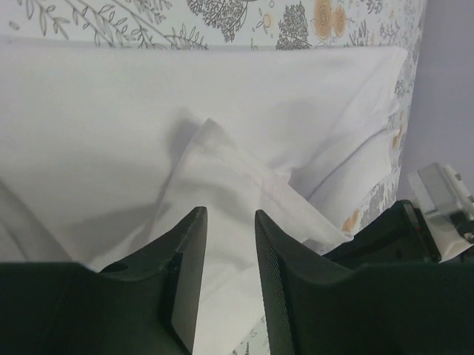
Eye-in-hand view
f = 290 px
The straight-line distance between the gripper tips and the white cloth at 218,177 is 1.9 inches.
